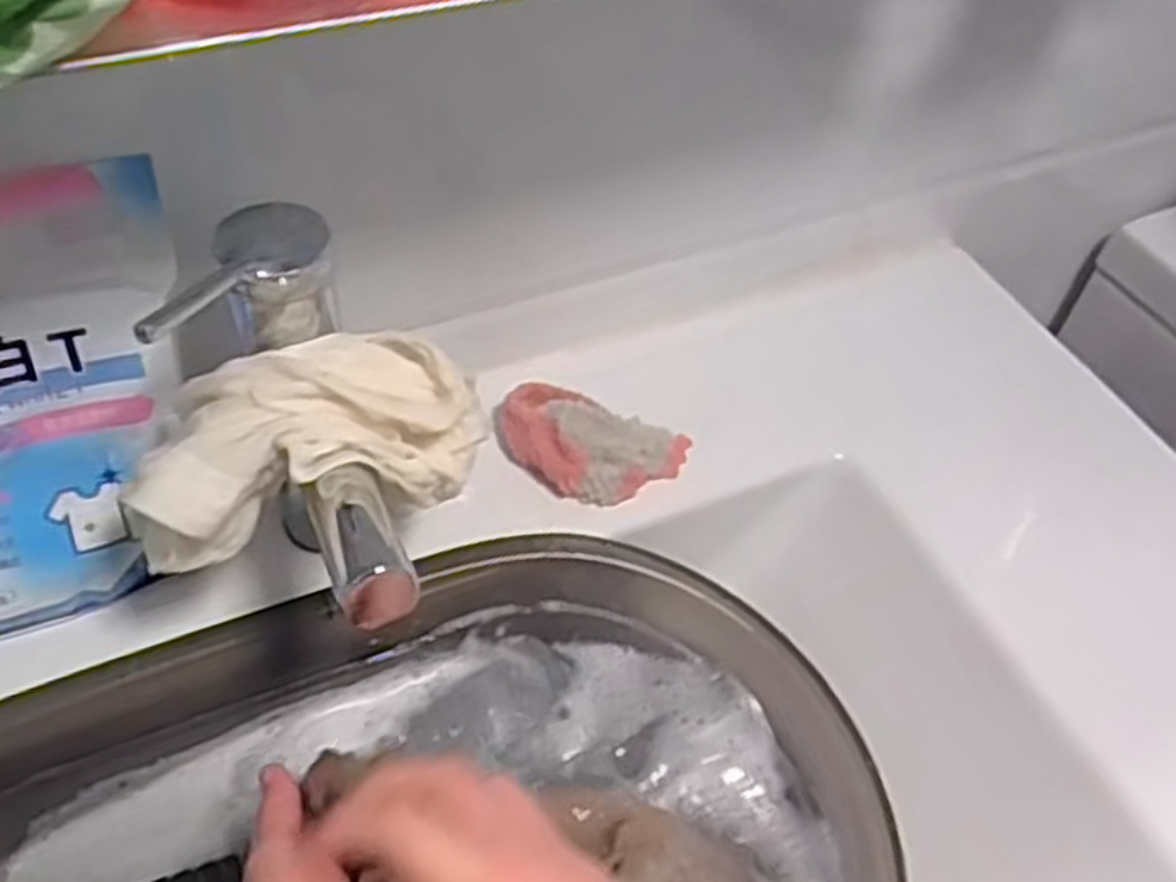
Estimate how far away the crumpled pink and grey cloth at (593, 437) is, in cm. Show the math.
Edges: (497, 408), (674, 478)
True size: about 11.0 cm
Size in pixels = sqrt((674 - 497)^2 + (478 - 408)^2) = 190 px
Focal length: about 1020 px
Distance = focal length * true size / size in pixels = 1020 * 11.0 / 190 = 59.1 cm
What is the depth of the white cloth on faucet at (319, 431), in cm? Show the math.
Edges: (124, 491), (479, 396)
True size: about 15.5 cm
Size in pixels = sqrt((479 - 124)^2 + (491 - 396)^2) = 367 px
Distance = focal length * true size / size in pixels = 1020 * 15.5 / 367 = 43.1 cm
